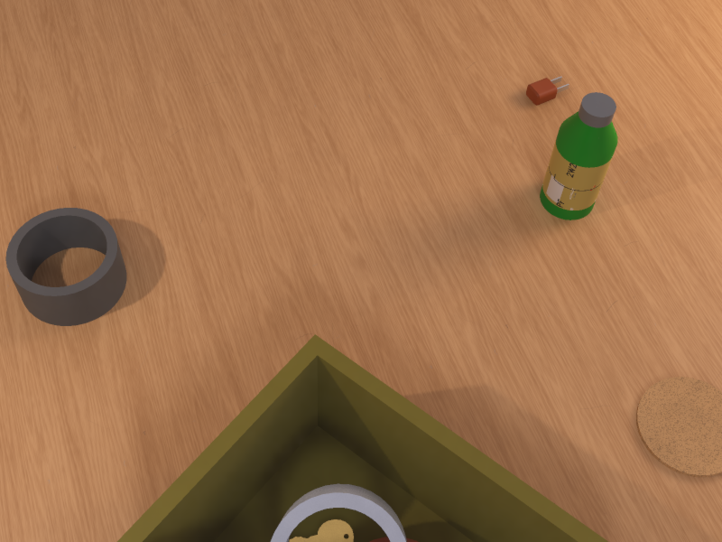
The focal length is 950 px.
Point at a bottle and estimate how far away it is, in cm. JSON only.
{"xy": [580, 159], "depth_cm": 84.3}
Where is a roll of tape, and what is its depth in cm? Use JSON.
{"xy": [58, 238], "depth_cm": 85.7}
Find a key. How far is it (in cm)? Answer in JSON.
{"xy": [329, 533], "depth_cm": 72.4}
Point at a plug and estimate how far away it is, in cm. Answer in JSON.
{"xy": [544, 90], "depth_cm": 98.9}
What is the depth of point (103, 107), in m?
0.975
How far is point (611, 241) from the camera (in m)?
0.901
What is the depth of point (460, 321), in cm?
84.4
